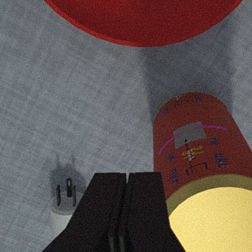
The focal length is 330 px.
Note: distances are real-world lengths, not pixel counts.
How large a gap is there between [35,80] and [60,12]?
2.72 inches

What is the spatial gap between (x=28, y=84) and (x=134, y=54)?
0.276 feet

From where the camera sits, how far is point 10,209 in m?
0.314

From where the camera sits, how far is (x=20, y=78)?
0.258 m

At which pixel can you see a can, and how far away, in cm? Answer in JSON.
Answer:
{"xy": [214, 184], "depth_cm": 14.5}

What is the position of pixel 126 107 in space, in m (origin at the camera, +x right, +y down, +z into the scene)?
(0.000, -0.015, 0.263)

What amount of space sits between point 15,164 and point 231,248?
200 mm

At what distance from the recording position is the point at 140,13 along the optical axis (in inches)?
8.60

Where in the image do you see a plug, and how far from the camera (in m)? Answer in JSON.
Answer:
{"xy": [63, 207], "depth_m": 0.277}

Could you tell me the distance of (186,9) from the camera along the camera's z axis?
0.697ft

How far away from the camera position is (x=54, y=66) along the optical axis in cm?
25.2

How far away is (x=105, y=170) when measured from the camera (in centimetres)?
29.0

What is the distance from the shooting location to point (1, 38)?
0.246 metres

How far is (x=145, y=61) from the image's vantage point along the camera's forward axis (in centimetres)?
24.5

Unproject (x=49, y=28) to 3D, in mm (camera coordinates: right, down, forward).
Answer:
(-53, -69, 240)
